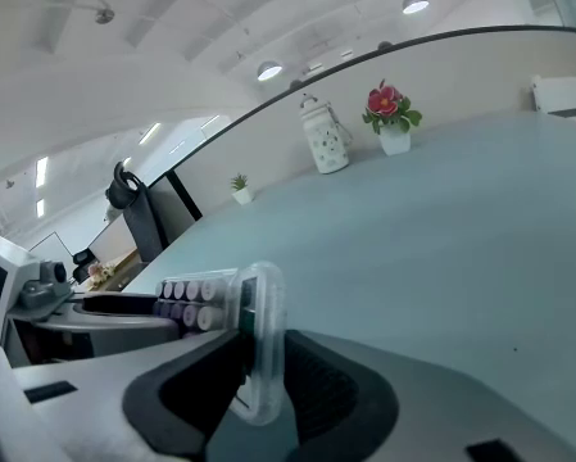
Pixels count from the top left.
- depth at the point at column 371, row 290: 14 cm.
- camera-nearest of the point at column 305, row 143 and the point at column 318, row 318: The point at column 318, row 318.
- range to the point at column 335, row 131: 41 cm.
- camera-nearest of the point at column 343, row 281 and the point at column 141, row 227: The point at column 343, row 281.
- camera depth of the point at column 415, row 244: 16 cm.
- the point at column 141, row 227 / the point at column 343, row 281 distance: 90 cm.
